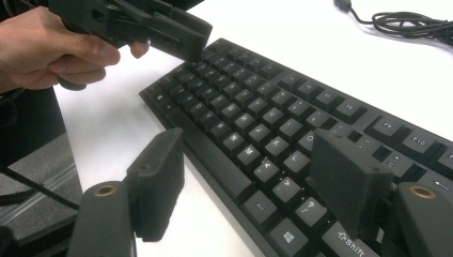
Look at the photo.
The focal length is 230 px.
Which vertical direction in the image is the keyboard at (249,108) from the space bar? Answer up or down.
up
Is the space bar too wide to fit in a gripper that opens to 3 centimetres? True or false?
False
